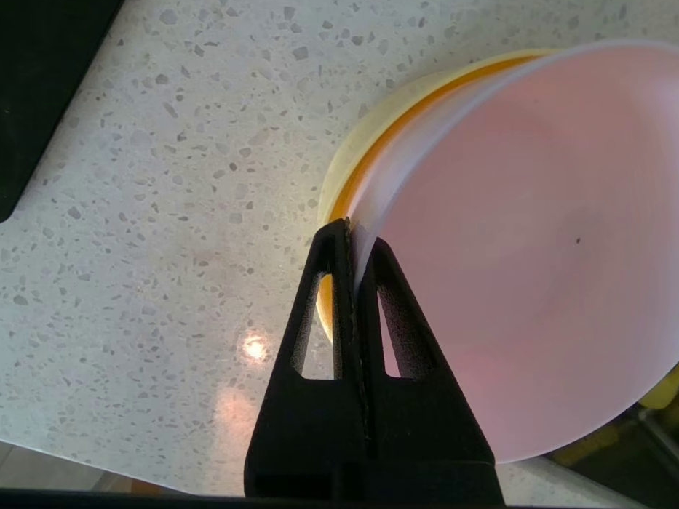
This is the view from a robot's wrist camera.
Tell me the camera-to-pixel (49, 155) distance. 14.9 cm
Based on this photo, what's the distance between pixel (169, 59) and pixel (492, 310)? 15.4 cm
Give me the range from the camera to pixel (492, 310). 20.0 cm
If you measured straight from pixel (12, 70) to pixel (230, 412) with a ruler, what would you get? 16.4 cm
